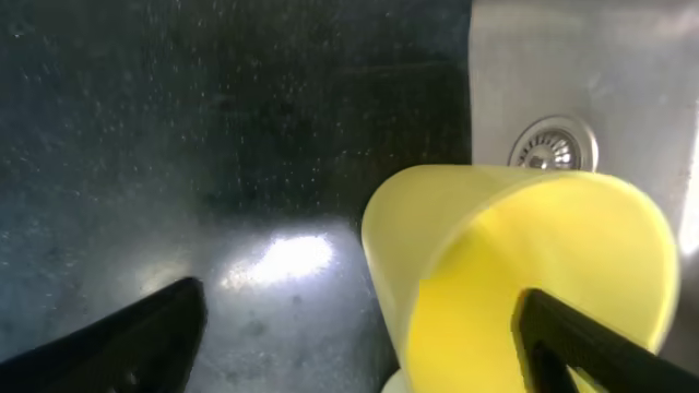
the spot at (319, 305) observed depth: 162 mm
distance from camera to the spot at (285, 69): 140 mm
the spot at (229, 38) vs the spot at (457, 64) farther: the spot at (457, 64)
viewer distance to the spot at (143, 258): 138 mm
